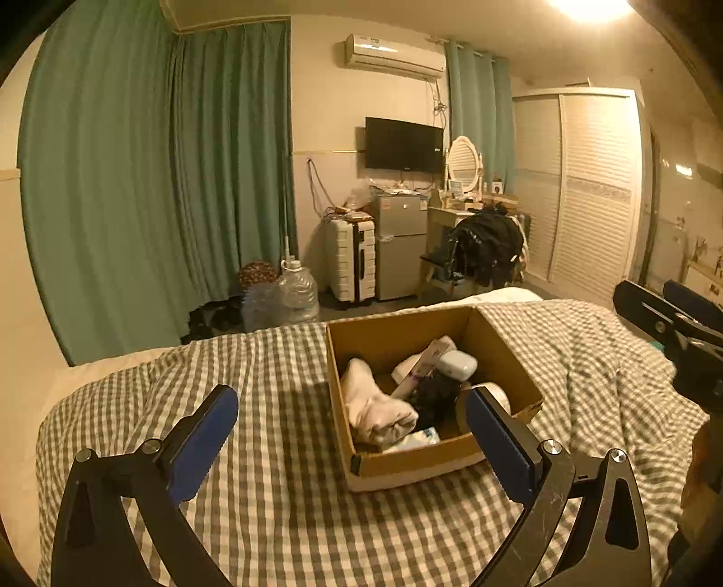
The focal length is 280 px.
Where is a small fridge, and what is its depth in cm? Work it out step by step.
Location: (400, 246)
Endpoints: (396, 298), (401, 193)
Span in pixels = sqrt((401 - 396)**2 + (298 - 193)**2) = 105 px
Physical span ~ 77.7 cm
Depth = focal length * physical span / span in pixels = 280 * 77.7 / 105 = 207.2 cm
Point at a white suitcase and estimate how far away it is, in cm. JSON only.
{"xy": [353, 260], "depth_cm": 183.7}
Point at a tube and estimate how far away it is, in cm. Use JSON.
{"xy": [418, 373], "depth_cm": 31.9}
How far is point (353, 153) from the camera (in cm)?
190.8
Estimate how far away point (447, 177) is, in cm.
210.4
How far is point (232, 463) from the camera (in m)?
0.240
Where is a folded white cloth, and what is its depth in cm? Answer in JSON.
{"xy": [375, 407], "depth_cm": 28.9}
